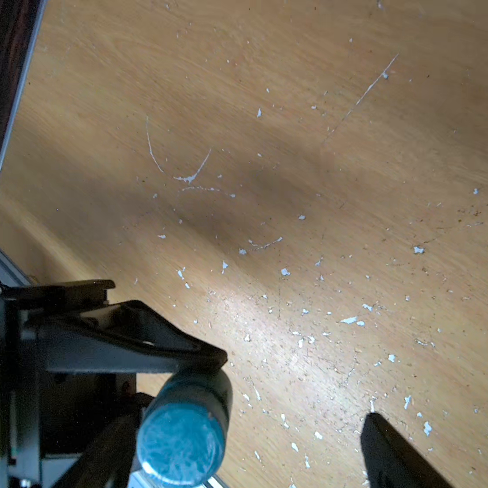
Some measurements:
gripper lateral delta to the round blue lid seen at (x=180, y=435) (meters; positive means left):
0.022
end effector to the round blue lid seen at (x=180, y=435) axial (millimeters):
6
